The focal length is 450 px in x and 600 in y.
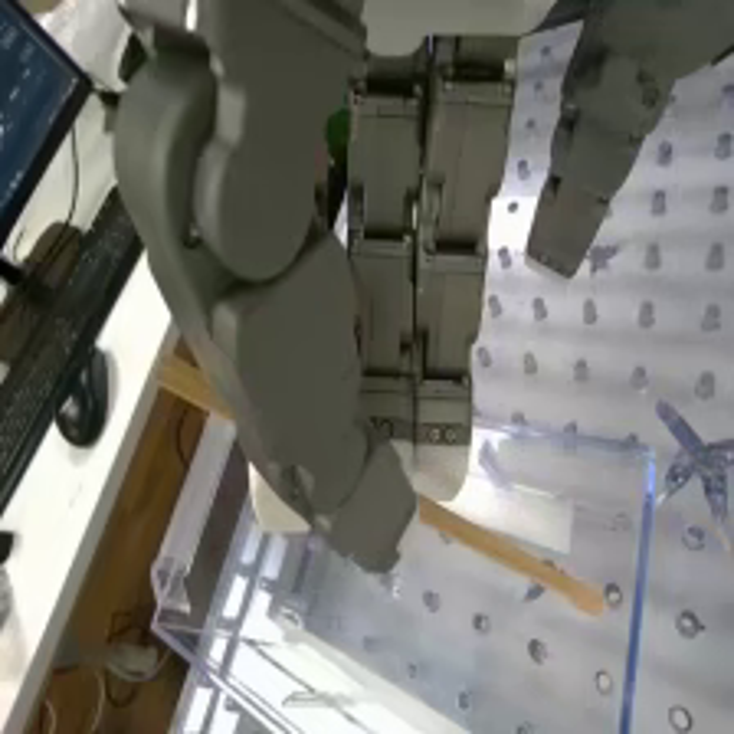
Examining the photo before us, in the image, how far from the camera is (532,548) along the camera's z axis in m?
0.196

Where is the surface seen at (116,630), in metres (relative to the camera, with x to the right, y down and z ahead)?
(-0.798, 0.625, 1.390)

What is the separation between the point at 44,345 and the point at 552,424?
0.718 metres

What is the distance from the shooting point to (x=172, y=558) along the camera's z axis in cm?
22.3

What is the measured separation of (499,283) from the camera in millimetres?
262

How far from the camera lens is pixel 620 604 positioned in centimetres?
17.1

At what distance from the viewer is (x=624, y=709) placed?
0.118 metres

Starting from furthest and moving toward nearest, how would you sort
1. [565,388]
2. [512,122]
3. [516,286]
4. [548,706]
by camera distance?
[512,122], [516,286], [565,388], [548,706]

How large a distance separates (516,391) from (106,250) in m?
0.651

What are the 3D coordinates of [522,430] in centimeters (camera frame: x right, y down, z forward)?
(5.7, 1.9, 16.9)

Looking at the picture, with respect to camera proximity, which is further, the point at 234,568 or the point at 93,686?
the point at 93,686

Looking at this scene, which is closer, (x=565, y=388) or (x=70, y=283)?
(x=565, y=388)

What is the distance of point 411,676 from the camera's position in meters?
0.205

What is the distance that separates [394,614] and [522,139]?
9.02 inches

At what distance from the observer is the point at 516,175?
280 millimetres

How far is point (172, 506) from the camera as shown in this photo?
4.849 feet

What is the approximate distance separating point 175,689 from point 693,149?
1466 mm

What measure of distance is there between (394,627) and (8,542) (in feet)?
1.784

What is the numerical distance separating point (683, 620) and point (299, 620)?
18.0 cm

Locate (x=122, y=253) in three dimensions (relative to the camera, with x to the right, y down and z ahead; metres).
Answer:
(-0.352, -0.119, 0.632)

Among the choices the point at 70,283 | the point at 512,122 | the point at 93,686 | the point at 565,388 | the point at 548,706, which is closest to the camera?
the point at 548,706

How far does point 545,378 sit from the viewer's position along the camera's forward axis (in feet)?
0.757
